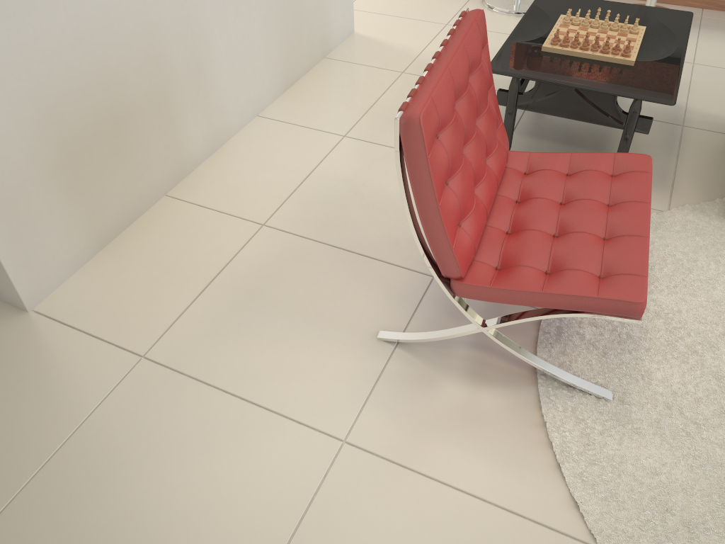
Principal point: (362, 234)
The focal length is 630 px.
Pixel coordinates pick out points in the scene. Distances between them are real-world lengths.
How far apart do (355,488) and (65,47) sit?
5.15 ft

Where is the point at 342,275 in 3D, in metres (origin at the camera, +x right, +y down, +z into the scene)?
(-0.07, 0.14, 2.20)

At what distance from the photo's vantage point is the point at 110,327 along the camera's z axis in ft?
6.69

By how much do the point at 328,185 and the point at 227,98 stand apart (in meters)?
0.64

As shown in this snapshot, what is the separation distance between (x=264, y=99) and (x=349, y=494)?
6.67 feet

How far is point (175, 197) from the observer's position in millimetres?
2568

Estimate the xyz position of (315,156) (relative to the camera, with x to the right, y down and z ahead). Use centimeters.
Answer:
(-21, -35, 277)

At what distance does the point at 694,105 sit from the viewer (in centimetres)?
303

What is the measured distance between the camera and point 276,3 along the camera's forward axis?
116 inches

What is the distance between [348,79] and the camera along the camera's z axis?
3.32 metres

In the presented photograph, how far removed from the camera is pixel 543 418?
1.75 metres

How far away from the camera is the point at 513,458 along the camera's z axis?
166 cm

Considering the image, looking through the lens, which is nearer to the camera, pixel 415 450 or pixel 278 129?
pixel 415 450

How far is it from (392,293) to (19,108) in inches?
50.7

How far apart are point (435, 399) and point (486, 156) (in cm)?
75

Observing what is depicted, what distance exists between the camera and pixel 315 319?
205 centimetres

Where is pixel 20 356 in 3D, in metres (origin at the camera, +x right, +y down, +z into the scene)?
(-1.07, 0.38, 1.96)

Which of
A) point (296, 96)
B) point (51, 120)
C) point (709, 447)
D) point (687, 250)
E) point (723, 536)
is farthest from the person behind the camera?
point (296, 96)

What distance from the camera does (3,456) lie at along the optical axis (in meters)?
1.70

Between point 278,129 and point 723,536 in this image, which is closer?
point 723,536

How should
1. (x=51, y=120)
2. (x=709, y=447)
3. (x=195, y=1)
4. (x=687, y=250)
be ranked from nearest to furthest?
(x=709, y=447) < (x=51, y=120) < (x=687, y=250) < (x=195, y=1)

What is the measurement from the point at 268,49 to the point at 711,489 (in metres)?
2.46
